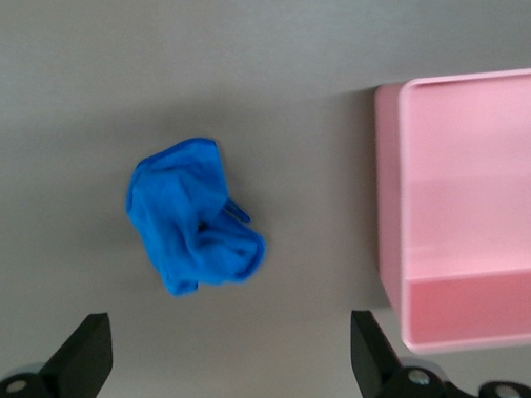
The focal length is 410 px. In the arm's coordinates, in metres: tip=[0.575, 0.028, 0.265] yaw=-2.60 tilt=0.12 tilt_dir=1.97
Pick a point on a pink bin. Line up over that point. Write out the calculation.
Pink bin: at (485, 153)
Where the gripper would land: (249, 169)
Error right in the image ≈ 0.243 m
Error up in the image ≈ 0.015 m
Image right, in the arm's axes = (cos(yaw), sin(yaw)) = (cos(-2.60), sin(-2.60)) = (-0.857, -0.516)
Image up, in the arm's axes = (-sin(yaw), cos(yaw)) = (0.516, -0.857)
Move = error right × image right + error up × image up = 0.243 × (-0.857, -0.516) + 0.015 × (0.516, -0.857) = (-0.201, -0.138) m
New position = tip + move = (0.575, 0.028) + (-0.201, -0.138) = (0.374, -0.110) m
Distance to move = √((-0.201)² + (-0.138)²) = 0.244 m
Lined up to begin with (within 0.02 m)? 0.244 ≥ 0.02, so no
